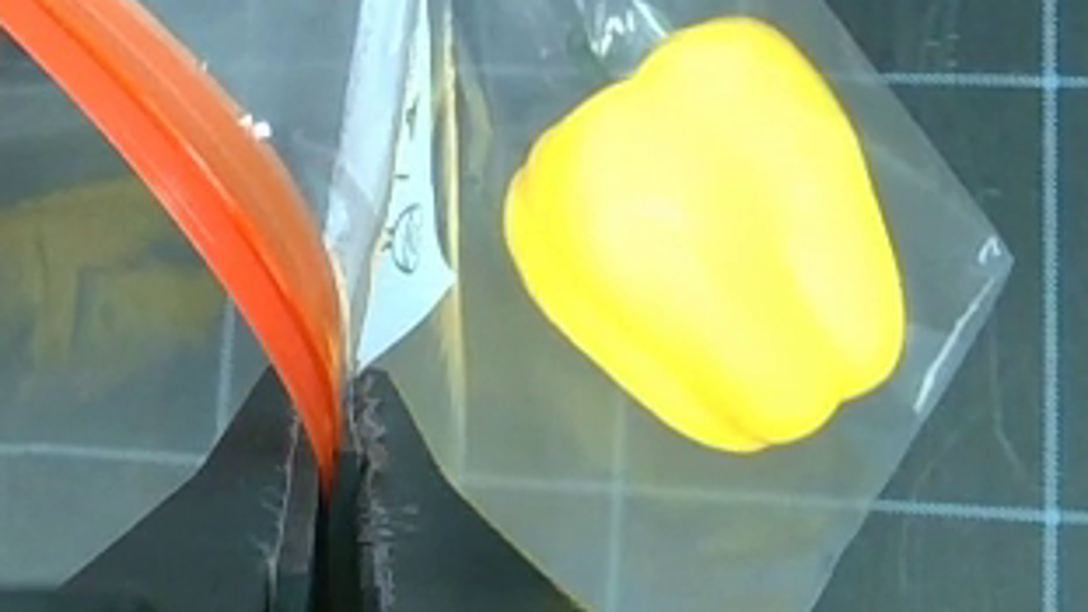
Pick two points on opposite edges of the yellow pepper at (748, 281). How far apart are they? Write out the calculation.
True span ≈ 8.4 cm
Opposite edges: (604, 91), (841, 403)
Span in pixels = √((841 − 604)² + (403 − 91)²) = 392 px
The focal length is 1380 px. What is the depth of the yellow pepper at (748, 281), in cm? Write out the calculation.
Depth = focal length × true span ÷ span in pixels = 1380 × 8.4 ÷ 392 = 29.6 cm
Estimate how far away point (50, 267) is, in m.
0.38
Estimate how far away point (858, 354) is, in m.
0.28
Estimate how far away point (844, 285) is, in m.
0.28
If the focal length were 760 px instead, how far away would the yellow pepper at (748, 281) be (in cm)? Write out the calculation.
Depth = focal length × true span ÷ span in pixels = 760 × 8.4 ÷ 392 = 16.3 cm
